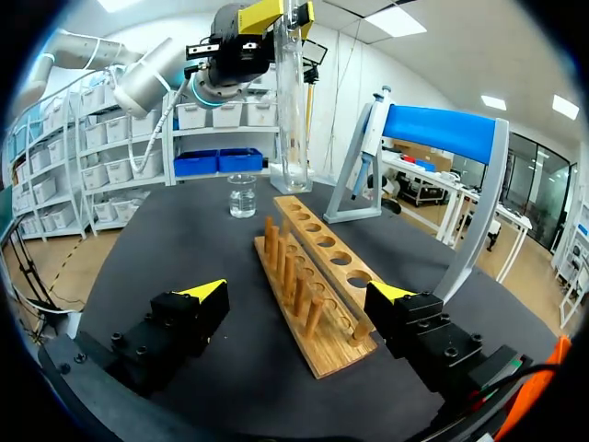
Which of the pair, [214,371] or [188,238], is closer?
[214,371]

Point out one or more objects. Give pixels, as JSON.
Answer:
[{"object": "little glass beaker", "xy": [242, 195]}]

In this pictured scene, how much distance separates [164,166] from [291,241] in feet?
5.66

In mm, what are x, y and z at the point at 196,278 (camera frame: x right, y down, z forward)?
(-145, 90, 238)

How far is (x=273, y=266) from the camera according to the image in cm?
26.1

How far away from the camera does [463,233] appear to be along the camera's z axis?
6.925 ft

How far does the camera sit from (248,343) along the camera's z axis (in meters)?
0.17

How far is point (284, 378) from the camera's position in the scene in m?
0.13

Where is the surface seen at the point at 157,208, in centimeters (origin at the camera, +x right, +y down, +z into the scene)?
(-38.0, -1.7, 42.5)

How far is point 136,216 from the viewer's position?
370 mm

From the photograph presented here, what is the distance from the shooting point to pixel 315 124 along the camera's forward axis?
7.837ft

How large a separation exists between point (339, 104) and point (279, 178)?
2414 mm

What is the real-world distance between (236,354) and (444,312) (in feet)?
0.90

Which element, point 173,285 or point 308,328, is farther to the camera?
point 173,285

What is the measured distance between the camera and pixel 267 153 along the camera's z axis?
7.575 feet

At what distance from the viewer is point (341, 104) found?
241.9 cm

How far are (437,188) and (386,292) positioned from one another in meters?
3.90

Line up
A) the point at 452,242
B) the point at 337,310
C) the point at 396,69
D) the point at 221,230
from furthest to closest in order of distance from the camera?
the point at 396,69, the point at 452,242, the point at 221,230, the point at 337,310
